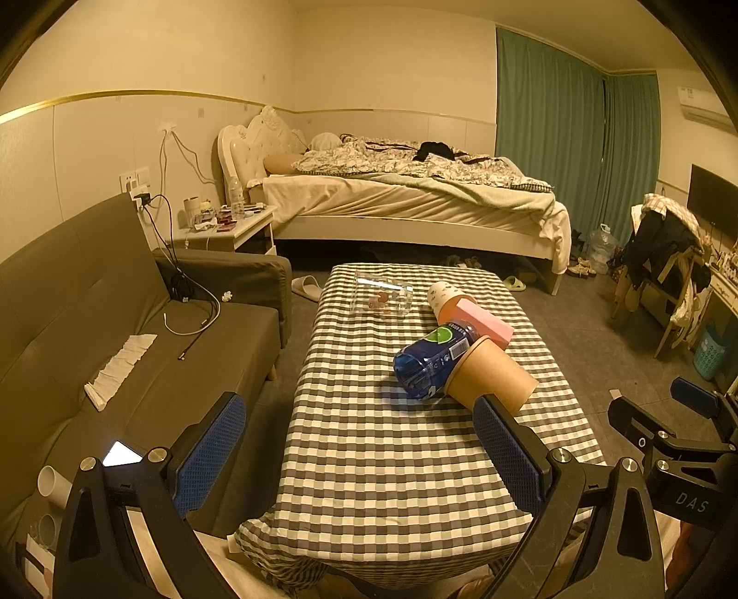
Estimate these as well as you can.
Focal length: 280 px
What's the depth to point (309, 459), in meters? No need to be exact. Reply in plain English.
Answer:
The distance from the camera to point (309, 459) comes out to 0.3 m.
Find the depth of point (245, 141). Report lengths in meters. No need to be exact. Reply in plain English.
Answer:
From the lens, point (245, 141) is about 1.4 m away.
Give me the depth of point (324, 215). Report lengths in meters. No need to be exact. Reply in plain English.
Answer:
The picture puts point (324, 215) at a depth of 1.5 m.
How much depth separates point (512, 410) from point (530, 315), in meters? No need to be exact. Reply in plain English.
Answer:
Relative to point (512, 410), point (530, 315) is further back by 1.1 m.
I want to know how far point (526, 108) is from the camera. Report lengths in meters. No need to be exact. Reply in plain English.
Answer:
Point (526, 108) is at a depth of 2.1 m.
